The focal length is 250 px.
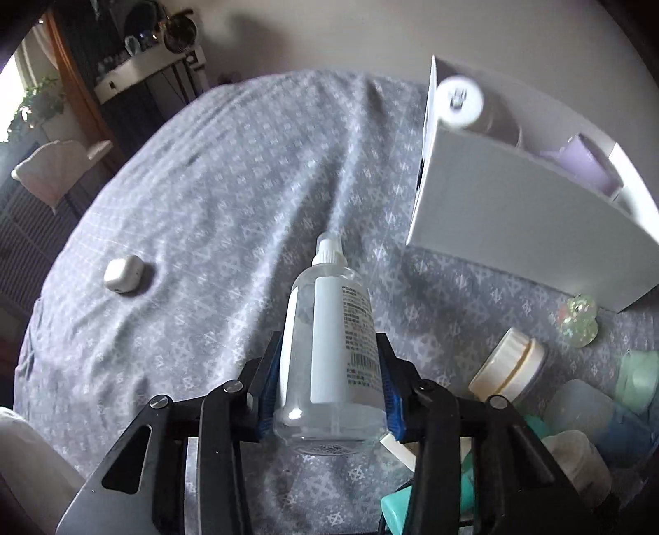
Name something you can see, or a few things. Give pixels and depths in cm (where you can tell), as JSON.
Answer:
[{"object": "white sorting box", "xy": [515, 214], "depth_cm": 12.1}, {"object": "white can", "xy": [459, 101], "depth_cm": 8.8}, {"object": "clear spray bottle", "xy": [330, 329]}, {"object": "lilac mug", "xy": [585, 165]}, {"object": "white earbud case", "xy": [124, 274], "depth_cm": 19.1}]

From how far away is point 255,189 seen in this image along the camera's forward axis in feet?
0.81

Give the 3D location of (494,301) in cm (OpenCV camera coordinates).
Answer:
(13.4, 2.2, 16.8)

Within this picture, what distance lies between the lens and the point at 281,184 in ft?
0.81

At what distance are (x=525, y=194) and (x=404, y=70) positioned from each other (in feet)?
3.31

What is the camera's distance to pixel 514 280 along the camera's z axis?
17.3cm

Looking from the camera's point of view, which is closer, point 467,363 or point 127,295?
point 467,363

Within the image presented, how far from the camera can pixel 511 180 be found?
0.10 meters

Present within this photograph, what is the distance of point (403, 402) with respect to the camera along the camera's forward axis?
7.0 cm

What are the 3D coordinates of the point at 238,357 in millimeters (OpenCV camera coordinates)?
(-60, 59, 164)

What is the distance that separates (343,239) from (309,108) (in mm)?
257

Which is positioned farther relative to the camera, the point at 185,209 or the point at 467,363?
the point at 185,209

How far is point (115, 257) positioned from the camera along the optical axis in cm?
22.8

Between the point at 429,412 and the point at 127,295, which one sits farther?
the point at 127,295

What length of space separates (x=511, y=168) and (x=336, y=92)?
0.35 meters

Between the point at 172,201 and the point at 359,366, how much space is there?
0.29 metres

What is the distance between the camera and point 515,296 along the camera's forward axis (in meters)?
0.17

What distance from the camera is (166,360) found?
0.17 metres
